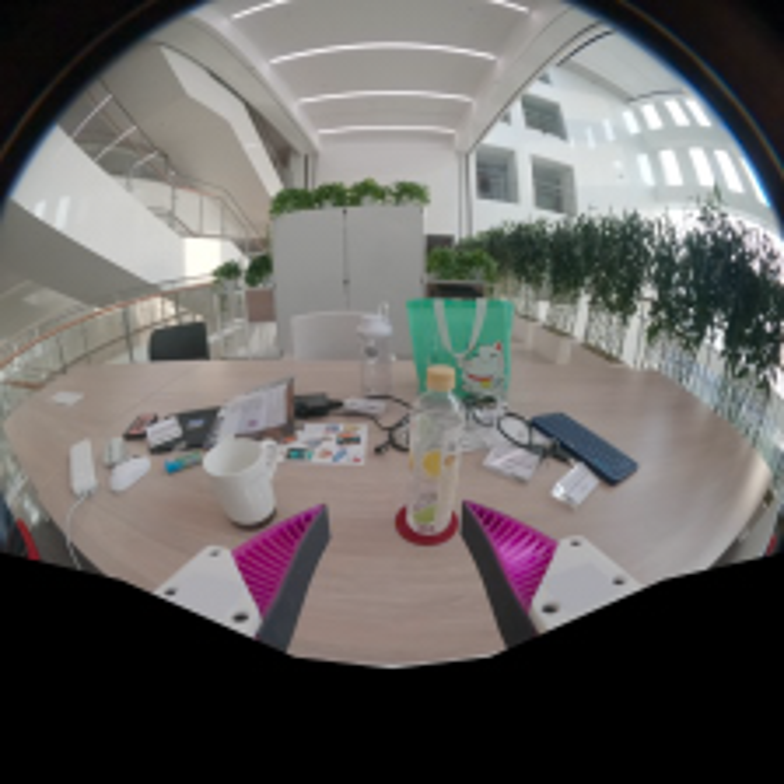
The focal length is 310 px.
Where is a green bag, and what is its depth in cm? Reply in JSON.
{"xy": [467, 337], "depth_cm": 70.6}
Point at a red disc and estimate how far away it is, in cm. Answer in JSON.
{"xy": [400, 523], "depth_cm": 40.1}
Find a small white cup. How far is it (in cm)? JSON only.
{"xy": [250, 474], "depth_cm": 34.3}
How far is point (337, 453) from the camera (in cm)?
56.3
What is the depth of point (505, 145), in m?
5.29
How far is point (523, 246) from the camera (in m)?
3.89
